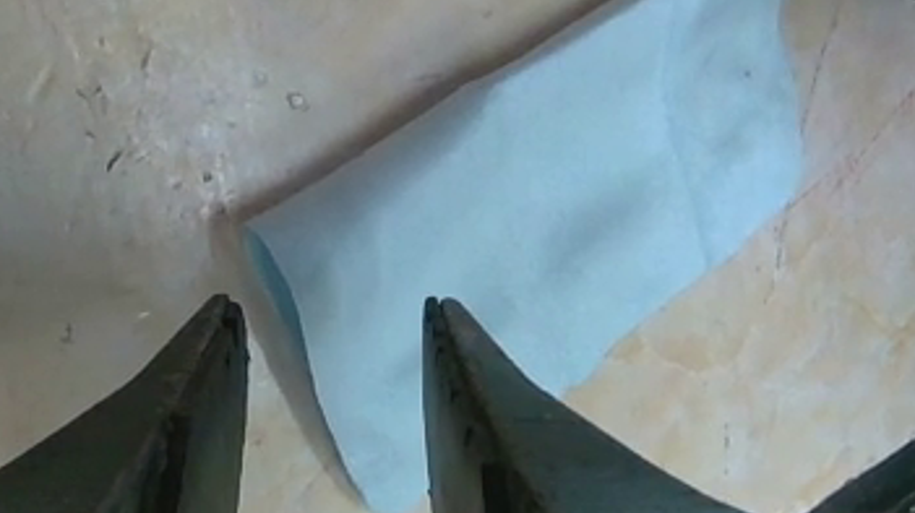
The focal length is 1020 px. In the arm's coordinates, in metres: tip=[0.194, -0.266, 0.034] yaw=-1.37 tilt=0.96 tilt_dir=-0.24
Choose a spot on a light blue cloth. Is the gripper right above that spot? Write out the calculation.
Light blue cloth: at (561, 199)
Spot straight below the gripper: (286, 311)
Error right in the image: about 0.066 m
Error up in the image: about 0.016 m
Image right, in the arm's axes = (cos(yaw), sin(yaw)) = (cos(-1.37), sin(-1.37)) = (0.199, -0.980)
Image up, in the arm's axes = (-sin(yaw), cos(yaw)) = (0.980, 0.199)
Move = error right * image right + error up * image up = 0.066 * (0.199, -0.980) + 0.016 * (0.980, 0.199) = (0.029, -0.061) m
New position = tip + move = (0.194, -0.266) + (0.029, -0.061) = (0.223, -0.327) m
Length of the move = sqrt(0.029^2 + (-0.061)^2) = 0.068 m
Lined up (within 0.02 m)? 0.068 >= 0.02, so no
